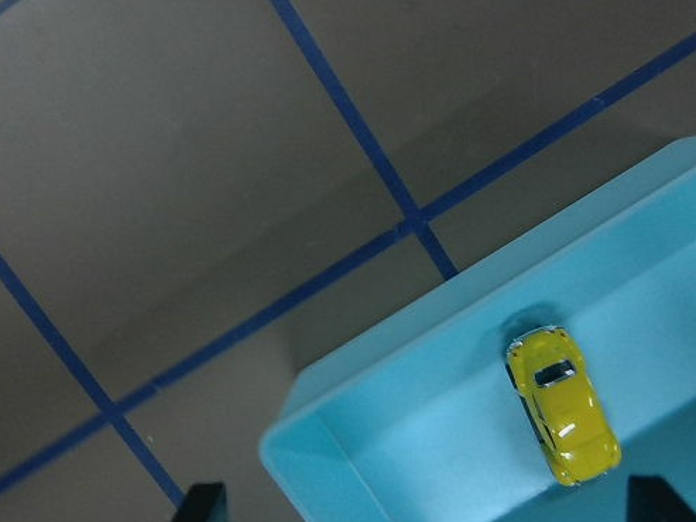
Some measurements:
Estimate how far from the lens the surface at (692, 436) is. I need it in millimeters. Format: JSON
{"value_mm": 435}
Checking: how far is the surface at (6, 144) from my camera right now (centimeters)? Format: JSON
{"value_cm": 42.6}
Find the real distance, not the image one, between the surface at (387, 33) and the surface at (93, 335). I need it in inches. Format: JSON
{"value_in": 10.9}
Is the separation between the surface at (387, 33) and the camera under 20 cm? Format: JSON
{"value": false}
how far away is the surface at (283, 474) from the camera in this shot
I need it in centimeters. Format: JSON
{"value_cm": 33.6}
